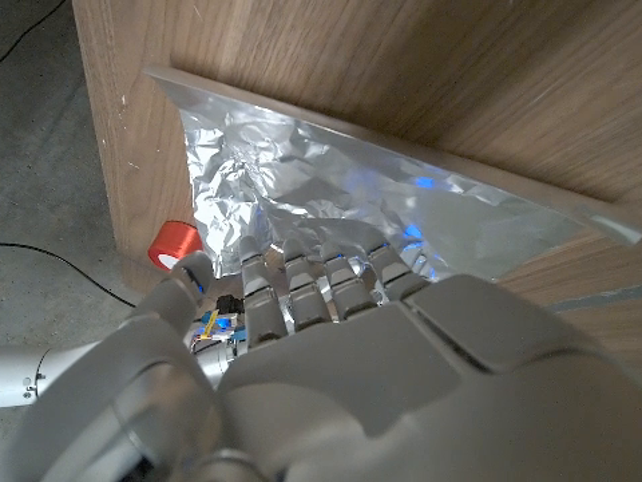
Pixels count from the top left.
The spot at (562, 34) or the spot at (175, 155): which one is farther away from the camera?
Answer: Given the spot at (562, 34) and the spot at (175, 155), the farther one from the lens is the spot at (175, 155).
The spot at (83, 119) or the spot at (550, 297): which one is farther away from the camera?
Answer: Given the spot at (83, 119) and the spot at (550, 297), the farther one from the lens is the spot at (83, 119).
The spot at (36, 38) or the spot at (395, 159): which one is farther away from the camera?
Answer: Given the spot at (36, 38) and the spot at (395, 159), the farther one from the lens is the spot at (36, 38).
